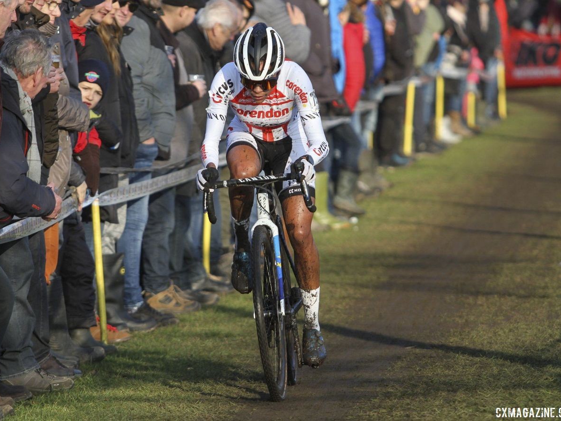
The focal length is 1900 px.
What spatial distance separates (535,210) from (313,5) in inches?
201

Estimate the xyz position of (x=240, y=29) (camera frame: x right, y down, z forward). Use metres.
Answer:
(-0.43, -1.97, 20.61)

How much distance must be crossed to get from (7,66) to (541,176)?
21.5m

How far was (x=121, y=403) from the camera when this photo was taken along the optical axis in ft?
41.1

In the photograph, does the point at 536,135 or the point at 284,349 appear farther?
the point at 536,135

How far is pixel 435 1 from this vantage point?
39562mm

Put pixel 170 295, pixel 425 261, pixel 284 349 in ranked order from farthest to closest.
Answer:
1. pixel 425 261
2. pixel 170 295
3. pixel 284 349

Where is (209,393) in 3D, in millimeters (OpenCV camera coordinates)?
(-485, 1248, 12984)

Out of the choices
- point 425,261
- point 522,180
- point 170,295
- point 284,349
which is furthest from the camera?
point 522,180

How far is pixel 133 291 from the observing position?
16.8 meters

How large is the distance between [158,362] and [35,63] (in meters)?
3.23

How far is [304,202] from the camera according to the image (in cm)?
1260

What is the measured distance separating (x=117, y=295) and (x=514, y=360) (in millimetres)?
4016

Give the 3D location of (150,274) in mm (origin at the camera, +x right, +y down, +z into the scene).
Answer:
(-1211, 598, 17703)

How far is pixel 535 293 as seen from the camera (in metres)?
17.9

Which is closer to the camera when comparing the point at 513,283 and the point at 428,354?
the point at 428,354

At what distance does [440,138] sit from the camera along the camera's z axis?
136ft

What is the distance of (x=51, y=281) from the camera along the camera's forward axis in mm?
14235

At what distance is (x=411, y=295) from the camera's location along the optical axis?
1841 cm

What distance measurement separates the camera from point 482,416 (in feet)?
36.8

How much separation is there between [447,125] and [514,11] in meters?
15.4

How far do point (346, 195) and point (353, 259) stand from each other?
5.32 meters
